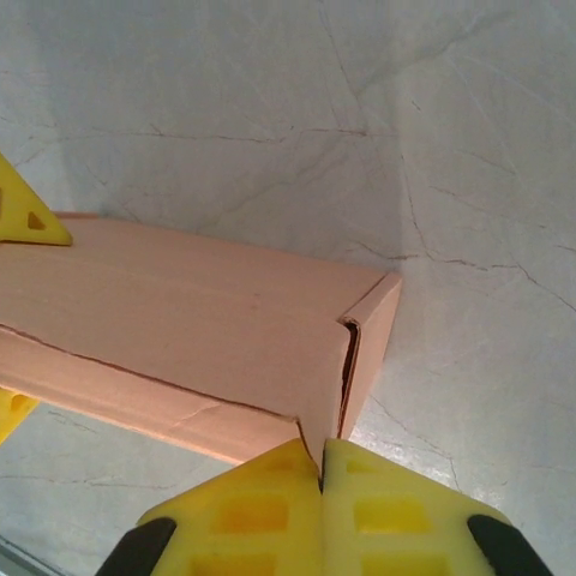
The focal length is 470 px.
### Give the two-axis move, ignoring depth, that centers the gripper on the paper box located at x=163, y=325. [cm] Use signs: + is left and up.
(3.4, 1.9)

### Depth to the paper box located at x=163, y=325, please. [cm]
10.4

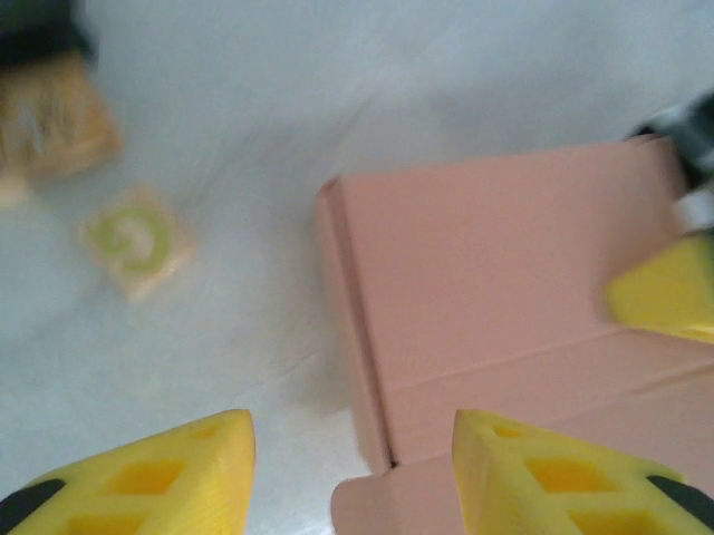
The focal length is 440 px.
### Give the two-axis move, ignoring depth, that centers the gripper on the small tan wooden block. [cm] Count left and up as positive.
(7.5, 1.5)

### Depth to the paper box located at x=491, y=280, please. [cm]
16.5

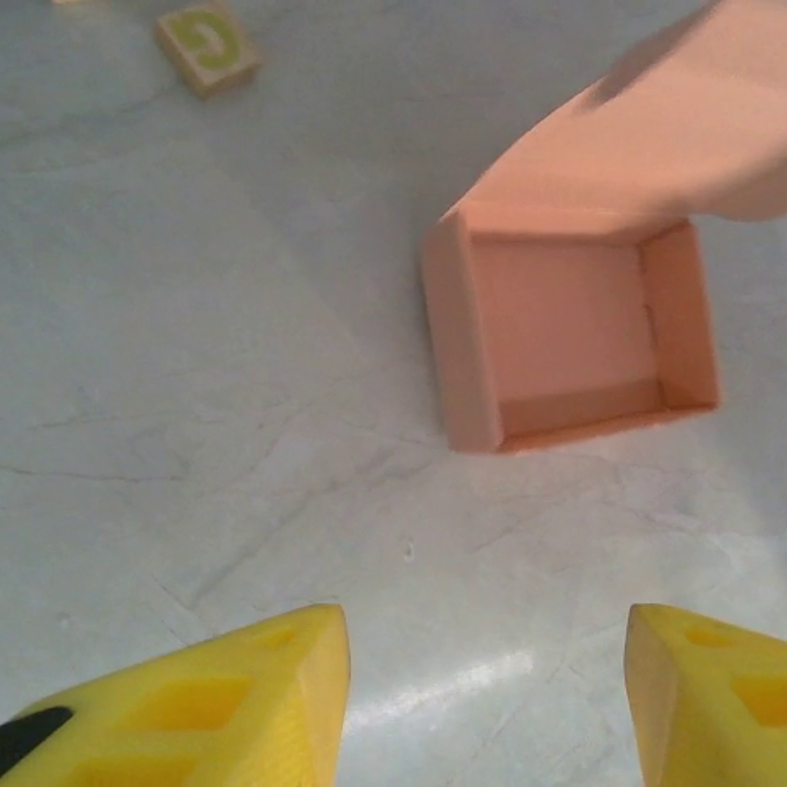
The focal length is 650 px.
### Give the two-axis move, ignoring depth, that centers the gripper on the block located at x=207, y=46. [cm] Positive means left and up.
(11.4, 8.6)

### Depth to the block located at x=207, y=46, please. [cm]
26.4

